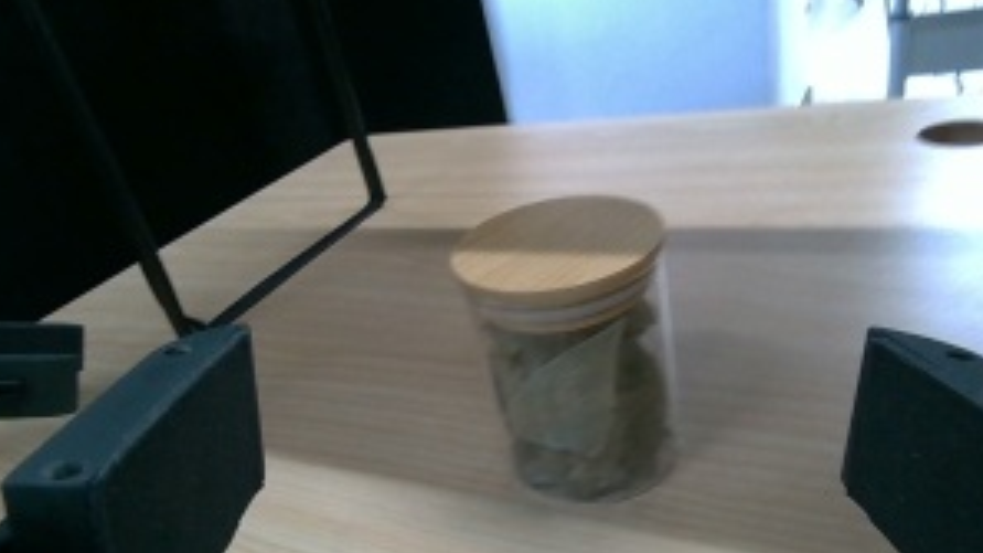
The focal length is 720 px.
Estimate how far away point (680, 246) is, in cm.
39.0
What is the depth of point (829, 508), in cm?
21.9
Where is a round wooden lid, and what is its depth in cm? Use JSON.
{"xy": [551, 256], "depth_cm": 21.6}
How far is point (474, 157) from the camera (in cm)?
61.2
